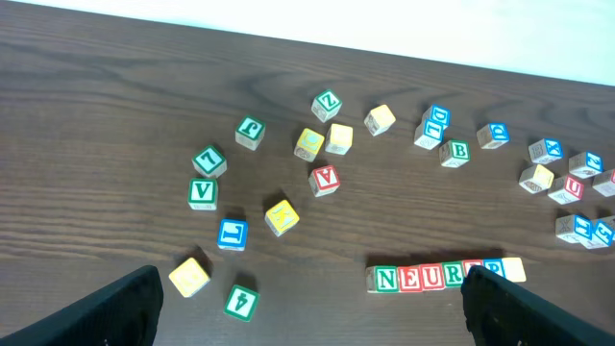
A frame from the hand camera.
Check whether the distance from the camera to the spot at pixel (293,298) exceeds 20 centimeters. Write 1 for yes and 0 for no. 1
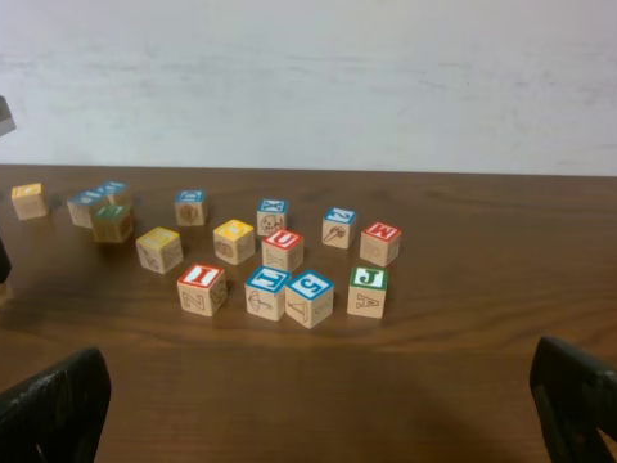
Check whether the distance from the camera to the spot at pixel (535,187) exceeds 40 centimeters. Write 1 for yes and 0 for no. 1
